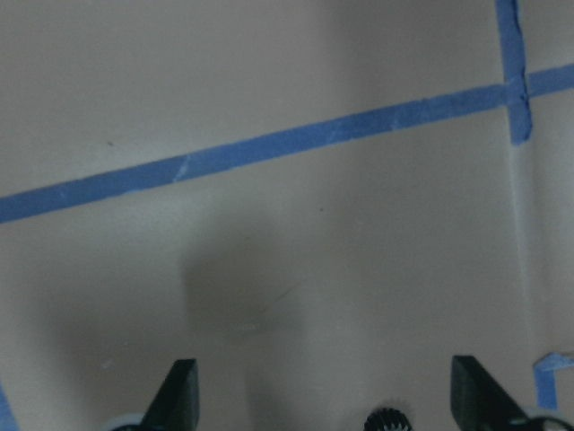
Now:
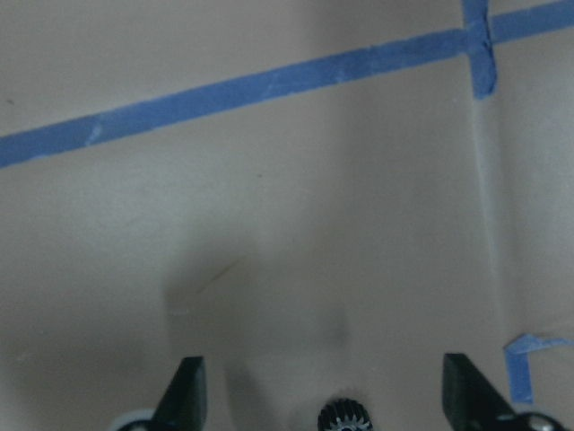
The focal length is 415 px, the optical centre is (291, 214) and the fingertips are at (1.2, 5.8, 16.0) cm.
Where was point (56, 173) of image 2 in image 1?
[145, 206]
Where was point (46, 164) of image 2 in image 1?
[137, 197]
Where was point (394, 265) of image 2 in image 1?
[436, 289]
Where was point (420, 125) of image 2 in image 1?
[463, 167]
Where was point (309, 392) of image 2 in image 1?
[357, 402]
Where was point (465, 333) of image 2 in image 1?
[498, 351]
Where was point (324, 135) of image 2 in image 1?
[379, 175]
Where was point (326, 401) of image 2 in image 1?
[372, 410]
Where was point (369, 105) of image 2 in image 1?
[420, 150]
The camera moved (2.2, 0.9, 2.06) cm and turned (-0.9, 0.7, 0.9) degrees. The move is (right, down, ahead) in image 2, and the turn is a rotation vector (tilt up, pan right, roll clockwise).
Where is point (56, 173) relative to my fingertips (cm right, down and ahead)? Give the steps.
Match in image 1: (145, 206)
Lens distortion: small
With the camera's turn undone = (145, 206) rotated by (0.9, -0.7, -0.9) degrees = (139, 202)
Shift in x = 139 − 56 = 83 px
Pixels from centre = 139 − 291 = -152 px
Depth = (focal length × move right − pixels from centre × move ahead) / shift = (415 × 2.2 − (-152) × 2.06) / 83 = (913 − (-313.12)) / 83 = 1226.12 / 83 = 14.8 cm
Right of the camera = (x − centre x) × depth / focal length = (56 − 291) × 14.8 / 415 = -8.4 cm
Down from the camera = (y − centre y) × depth / focal length = (173 − 214) × 14.8 / 415 = -1.5 cm
Offset = (right, down, depth) − fingertips = (-8.4, -1.5, 14.8) − (1.2, 5.8, 16.0) = (-9.6, -7.3, -1.2) cm
Between the fingers? no
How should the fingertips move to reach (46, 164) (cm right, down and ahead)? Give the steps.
Match in image 1: (137, 197)
Lens distortion: small
With the camera's turn undone = (137, 197) rotated by (0.9, -0.7, -0.9) degrees = (131, 193)
Shift in x = 131 − 46 = 85 px
Pixels from centre = 131 − 291 = -160 px
Depth = (focal length × move right − pixels from centre × move ahead) / shift = (415 × 2.2 − (-160) × 2.06) / 85 = (913 − (-329.6)) / 85 = 1242.6 / 85 = 14.6 cm
Right of the camera = (x − centre x) × depth / focal length = (46 − 291) × 14.6 / 415 = -8.6 cm
Down from the camera = (y − centre y) × depth / focal length = (164 − 214) × 14.6 / 415 = -1.8 cm
Offset = (right, down, depth) − fingertips = (-8.6, -1.8, 14.6) − (1.2, 5.8, 16.0) = (-9.8, -7.6, -1.4) cm
Between the fingers? no
